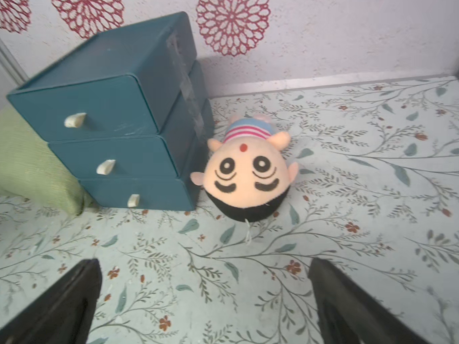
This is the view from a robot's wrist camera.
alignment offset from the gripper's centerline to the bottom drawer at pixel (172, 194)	Left: 0.051 meters and down: 0.127 meters
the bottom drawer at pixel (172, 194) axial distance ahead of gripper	0.212 meters
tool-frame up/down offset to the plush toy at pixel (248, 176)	Down: 0.068 meters
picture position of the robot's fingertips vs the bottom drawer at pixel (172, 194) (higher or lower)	Lower
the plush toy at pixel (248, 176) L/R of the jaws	Right
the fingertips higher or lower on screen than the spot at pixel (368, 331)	Higher
